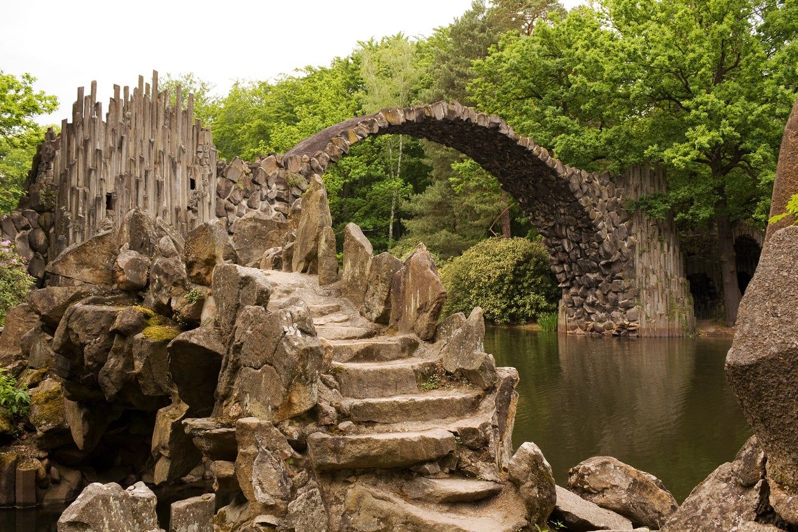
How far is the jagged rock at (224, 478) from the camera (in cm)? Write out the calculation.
Endpoints: (224, 460), (224, 492)
Physical size ≈ 23.9 cm
Size in pixels = 492 - 460 = 32 px
Focal length ≈ 750 px
Distance = focal length * physical size / size in pixels = 750 * 23.9 / 32 = 560.2 cm
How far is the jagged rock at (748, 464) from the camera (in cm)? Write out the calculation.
Endpoints: (751, 436), (751, 486)
Physical size ≈ 22.2 cm
Size in pixels = 486 - 436 = 50 px
Distance = focal length * physical size / size in pixels = 750 * 22.2 / 50 = 333.0 cm
